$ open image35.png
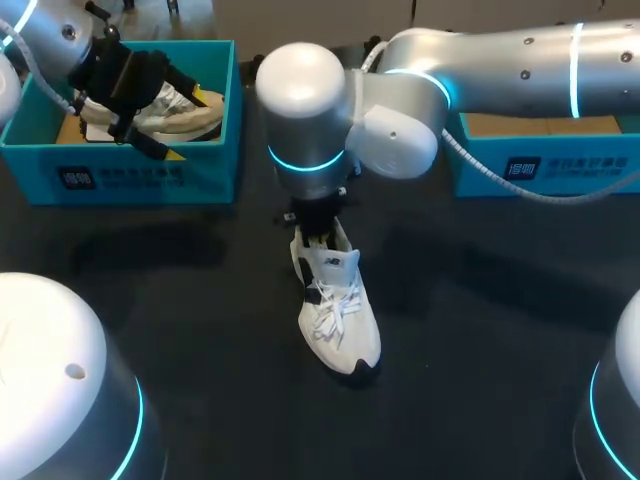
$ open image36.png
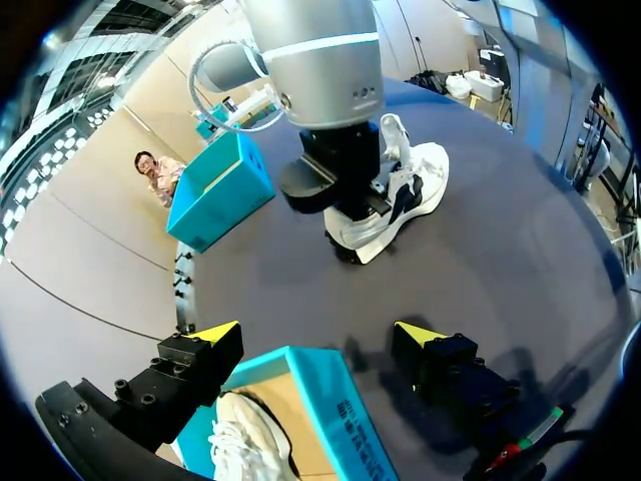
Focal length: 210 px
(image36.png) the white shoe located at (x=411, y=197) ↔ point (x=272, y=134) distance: 26.8 inches
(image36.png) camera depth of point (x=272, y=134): 30.1 inches
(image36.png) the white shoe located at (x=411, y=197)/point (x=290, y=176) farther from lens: The white shoe located at (x=411, y=197)
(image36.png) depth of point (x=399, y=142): 10.9 inches
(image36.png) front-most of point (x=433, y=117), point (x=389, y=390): Point (x=389, y=390)
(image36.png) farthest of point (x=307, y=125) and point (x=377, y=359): Point (x=377, y=359)
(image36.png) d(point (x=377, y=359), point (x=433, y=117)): 23.8 inches
